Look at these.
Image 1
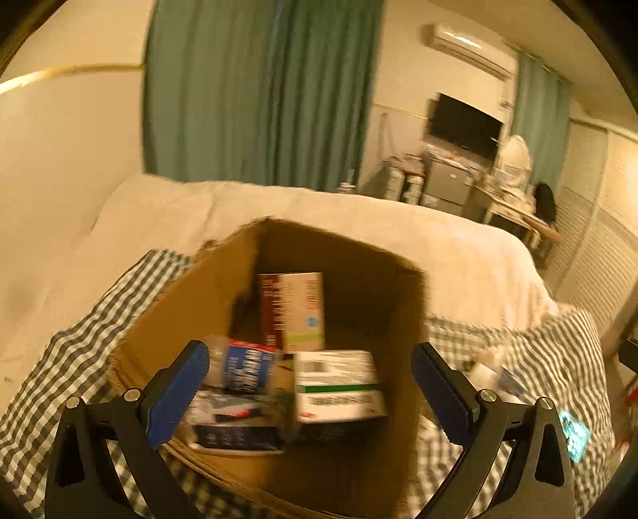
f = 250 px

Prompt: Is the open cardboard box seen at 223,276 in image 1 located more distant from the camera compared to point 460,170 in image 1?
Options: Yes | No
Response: No

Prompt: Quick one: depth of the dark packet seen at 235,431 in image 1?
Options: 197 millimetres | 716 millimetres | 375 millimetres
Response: 197 millimetres

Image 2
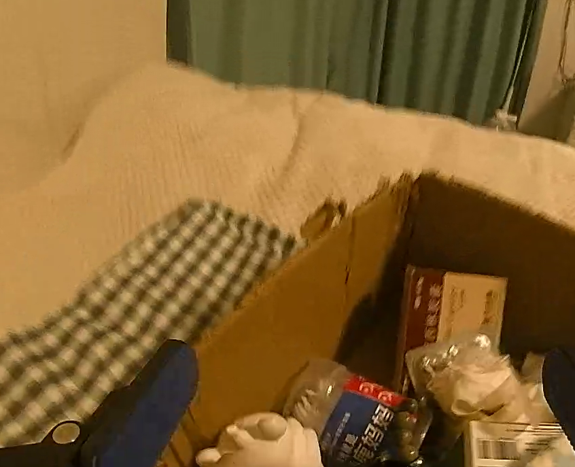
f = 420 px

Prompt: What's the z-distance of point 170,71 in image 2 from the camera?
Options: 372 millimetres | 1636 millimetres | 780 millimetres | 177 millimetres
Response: 780 millimetres

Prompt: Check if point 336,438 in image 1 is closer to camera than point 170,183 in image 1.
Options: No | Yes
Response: Yes

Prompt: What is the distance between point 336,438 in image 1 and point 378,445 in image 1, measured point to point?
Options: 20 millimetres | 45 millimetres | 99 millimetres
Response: 45 millimetres

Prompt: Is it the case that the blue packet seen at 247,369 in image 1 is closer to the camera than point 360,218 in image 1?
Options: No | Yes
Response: Yes

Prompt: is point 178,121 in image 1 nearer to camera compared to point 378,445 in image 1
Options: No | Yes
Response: No

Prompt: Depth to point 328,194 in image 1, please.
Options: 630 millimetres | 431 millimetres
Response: 630 millimetres

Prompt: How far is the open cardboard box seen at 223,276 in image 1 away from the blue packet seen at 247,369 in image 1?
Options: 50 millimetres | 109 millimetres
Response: 109 millimetres

